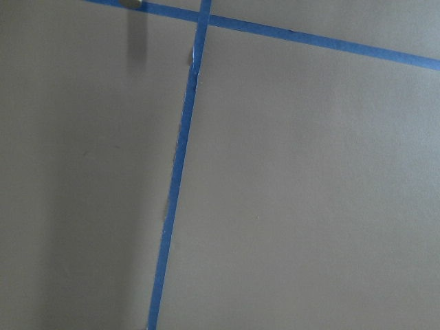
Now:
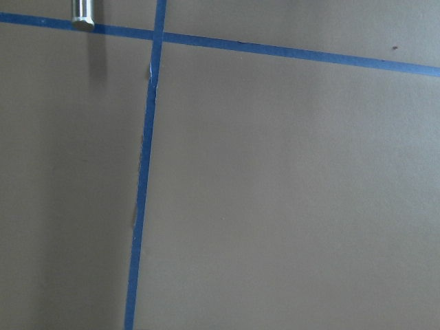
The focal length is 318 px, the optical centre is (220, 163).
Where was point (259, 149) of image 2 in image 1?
[301, 147]
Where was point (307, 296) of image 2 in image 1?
[338, 303]
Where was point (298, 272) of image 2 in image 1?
[331, 278]
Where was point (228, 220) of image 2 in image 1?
[263, 219]
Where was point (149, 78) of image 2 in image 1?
[191, 63]
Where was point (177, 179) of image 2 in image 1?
[212, 173]
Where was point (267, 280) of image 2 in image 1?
[298, 284]
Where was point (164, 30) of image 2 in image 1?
[211, 12]
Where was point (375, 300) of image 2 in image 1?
[407, 312]
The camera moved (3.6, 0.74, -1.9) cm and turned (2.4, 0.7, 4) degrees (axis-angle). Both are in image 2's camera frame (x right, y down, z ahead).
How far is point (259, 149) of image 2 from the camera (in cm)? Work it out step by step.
In image 1: (301, 147)
Lens distortion: small
Without the rotation = (301, 147) rotated by (-2.4, -0.7, -4) degrees = (296, 155)
Parallax in x = 296 - 259 = 37 px
Pixels from centre = 296 - 220 = 76 px
Depth = (focal length × move right - pixels from centre × move ahead) / parallax = (318 × 3.6 - 76 × (-1.9)) / 37 = (1144.8 - (-144.4)) / 37 = 1289.2 / 37 = 34.8 cm
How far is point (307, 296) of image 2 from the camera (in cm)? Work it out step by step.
In image 1: (338, 303)
Lens distortion: small
Without the rotation = (338, 303) rotated by (-2.4, -0.7, -4) degrees = (346, 310)
Parallax in x = 346 - 307 = 39 px
Pixels from centre = 346 - 220 = 126 px
Depth = (focal length × move right - pixels from centre × move ahead) / parallax = (318 × 3.6 - 126 × (-1.9)) / 39 = (1144.8 - (-239.4)) / 39 = 1384.2 / 39 = 35.5 cm
